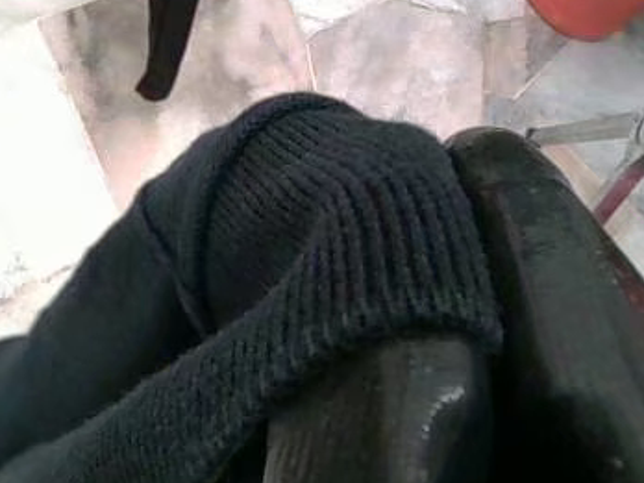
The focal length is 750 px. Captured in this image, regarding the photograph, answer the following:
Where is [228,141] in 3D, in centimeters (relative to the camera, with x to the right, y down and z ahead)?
(-1.1, -1.2, 8.7)

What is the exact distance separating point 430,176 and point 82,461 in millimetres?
50

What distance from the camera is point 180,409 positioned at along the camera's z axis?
0.236ft

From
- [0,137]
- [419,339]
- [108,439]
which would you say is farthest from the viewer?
[0,137]

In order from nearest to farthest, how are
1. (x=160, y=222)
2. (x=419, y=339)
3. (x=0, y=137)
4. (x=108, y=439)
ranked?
(x=419, y=339) < (x=108, y=439) < (x=160, y=222) < (x=0, y=137)

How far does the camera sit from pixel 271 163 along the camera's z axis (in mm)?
81

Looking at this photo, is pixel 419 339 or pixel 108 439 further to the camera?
pixel 108 439

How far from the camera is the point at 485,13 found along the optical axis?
1195mm

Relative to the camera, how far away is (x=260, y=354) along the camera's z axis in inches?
2.56

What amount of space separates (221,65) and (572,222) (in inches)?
37.71

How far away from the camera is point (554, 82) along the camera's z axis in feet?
3.881

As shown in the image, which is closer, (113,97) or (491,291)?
(491,291)

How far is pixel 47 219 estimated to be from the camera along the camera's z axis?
0.827 m

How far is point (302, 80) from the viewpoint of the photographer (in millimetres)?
1019

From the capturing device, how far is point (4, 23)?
0.903 metres

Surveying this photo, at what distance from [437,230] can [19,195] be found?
839 millimetres

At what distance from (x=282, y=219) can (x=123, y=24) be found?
95.9 centimetres

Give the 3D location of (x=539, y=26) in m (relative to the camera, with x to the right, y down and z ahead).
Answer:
(0.364, -0.359, 1.226)

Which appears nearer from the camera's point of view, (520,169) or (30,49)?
(520,169)

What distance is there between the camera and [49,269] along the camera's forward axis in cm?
80.7

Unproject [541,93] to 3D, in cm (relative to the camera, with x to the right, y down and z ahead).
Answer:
(34.5, -23.3, 116.2)

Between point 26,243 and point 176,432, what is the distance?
799 millimetres
